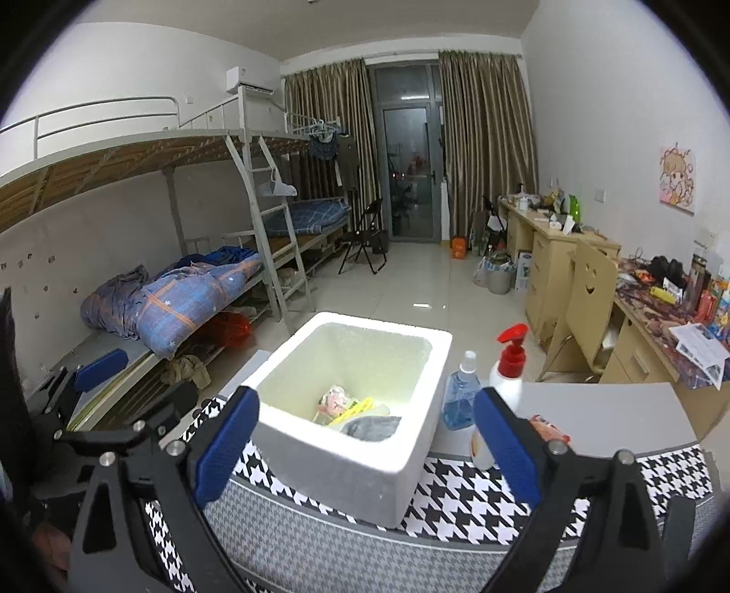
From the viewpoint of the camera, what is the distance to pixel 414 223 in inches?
144.92

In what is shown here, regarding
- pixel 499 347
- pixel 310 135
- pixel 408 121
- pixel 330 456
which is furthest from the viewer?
pixel 408 121

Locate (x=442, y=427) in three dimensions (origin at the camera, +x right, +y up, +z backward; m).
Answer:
(0.111, -0.165, -0.365)

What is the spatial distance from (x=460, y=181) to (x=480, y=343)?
227.0cm

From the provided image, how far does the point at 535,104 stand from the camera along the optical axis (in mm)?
2158

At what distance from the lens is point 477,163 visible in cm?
287.5

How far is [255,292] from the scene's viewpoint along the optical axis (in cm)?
238.1

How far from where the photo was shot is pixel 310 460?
20.6 cm

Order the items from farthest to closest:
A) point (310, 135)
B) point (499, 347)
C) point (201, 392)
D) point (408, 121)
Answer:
1. point (408, 121)
2. point (310, 135)
3. point (499, 347)
4. point (201, 392)

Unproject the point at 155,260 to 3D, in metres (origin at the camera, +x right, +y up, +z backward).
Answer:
(-1.763, 0.431, -1.843)

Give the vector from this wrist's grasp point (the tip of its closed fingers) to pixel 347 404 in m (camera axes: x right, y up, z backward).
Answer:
(-0.023, -0.083, -0.217)

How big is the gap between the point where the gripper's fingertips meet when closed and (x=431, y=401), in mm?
114

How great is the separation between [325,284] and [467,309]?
1376 mm

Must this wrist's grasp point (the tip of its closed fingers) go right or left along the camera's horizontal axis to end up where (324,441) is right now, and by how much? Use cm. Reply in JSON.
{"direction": "left", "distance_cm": 3.1}

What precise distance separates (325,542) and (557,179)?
3.154 m

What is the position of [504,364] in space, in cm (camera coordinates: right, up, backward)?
(13.5, -5.1, -24.5)

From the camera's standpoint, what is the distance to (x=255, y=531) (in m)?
0.236

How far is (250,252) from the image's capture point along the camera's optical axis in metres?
1.776

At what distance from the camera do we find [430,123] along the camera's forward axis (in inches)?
115.40

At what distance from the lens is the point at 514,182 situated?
2.848 meters

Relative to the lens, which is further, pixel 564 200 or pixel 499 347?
pixel 564 200

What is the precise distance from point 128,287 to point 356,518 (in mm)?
1931

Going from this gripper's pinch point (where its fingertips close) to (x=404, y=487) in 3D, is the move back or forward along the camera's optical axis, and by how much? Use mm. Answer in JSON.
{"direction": "forward", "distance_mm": 63}

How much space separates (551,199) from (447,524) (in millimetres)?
2780

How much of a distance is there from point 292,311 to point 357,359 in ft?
6.631

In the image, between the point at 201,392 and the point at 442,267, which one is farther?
the point at 442,267

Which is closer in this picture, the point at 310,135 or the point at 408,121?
the point at 310,135
